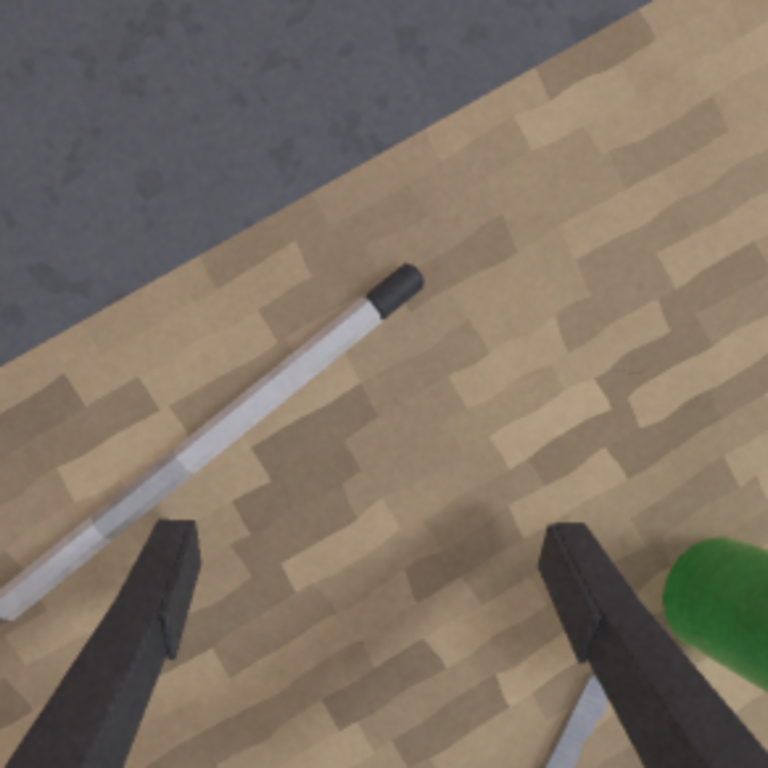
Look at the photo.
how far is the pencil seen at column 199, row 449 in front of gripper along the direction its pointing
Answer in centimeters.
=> About 1.2 centimeters, forward only.
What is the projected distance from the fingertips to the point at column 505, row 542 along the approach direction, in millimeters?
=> That'd be 14 millimeters.
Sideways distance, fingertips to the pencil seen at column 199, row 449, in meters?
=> Approximately 0.040 meters to the left.
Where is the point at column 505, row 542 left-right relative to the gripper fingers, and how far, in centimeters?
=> Approximately 3.6 centimeters to the right.
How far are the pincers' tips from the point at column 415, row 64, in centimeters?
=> roughly 11.5 centimeters
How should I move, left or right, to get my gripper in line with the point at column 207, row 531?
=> Left!
